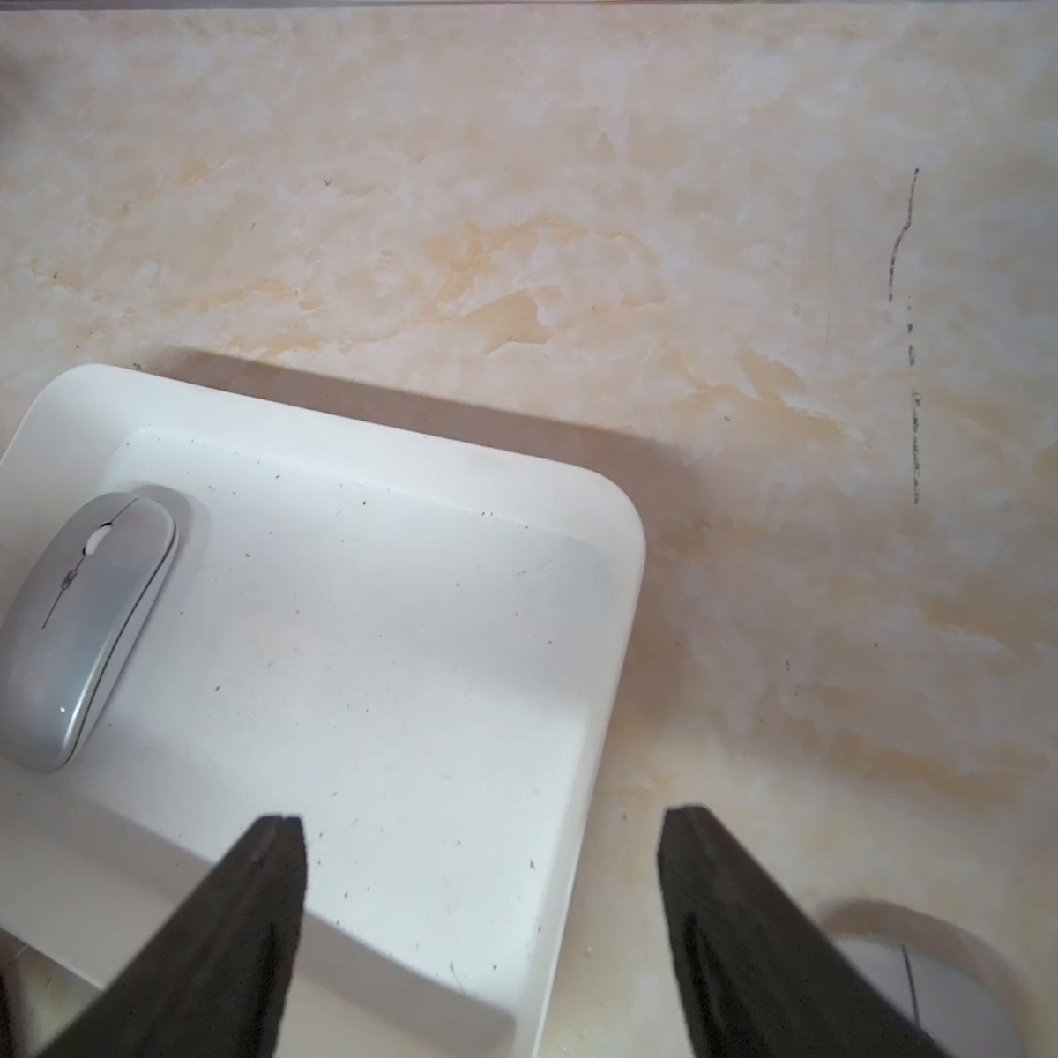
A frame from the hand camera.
Which side of the image is free of the mouse, right or left? Right.
If you stood in front of the camera facing into its lens, which hand would be on the side of the mouse: right or left? Right.
